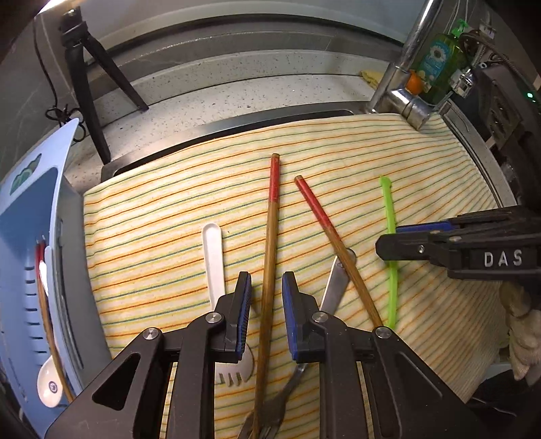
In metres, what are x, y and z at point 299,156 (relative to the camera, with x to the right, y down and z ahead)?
(0.028, -0.059, 0.172)

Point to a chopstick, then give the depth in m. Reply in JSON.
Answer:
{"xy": [272, 236], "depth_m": 0.140}

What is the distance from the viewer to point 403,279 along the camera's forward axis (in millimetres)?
139

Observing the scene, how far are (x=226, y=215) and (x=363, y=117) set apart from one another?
0.196 meters

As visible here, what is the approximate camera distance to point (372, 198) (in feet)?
0.535

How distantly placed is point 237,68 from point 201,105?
0.286ft

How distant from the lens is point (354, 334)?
0.070 metres

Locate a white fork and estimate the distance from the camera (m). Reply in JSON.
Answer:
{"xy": [214, 257], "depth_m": 0.135}

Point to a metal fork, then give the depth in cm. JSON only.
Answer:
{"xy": [333, 287], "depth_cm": 13.5}

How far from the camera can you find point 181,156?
159 mm

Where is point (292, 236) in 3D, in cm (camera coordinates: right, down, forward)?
(1.8, 0.8, 14.6)

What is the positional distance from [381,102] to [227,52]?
239mm

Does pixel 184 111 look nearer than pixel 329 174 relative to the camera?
No

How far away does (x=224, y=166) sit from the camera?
162 mm

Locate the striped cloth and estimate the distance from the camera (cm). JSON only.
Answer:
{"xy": [162, 216], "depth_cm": 14.1}

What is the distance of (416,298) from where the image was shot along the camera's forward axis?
13.4 centimetres

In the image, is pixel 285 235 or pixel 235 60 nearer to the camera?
pixel 285 235

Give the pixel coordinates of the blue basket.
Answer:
(20,216)

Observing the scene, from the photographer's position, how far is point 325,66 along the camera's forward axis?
292mm

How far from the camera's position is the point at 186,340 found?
6.4 centimetres

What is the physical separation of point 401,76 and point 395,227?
0.221 metres

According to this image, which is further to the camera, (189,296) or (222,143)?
(222,143)
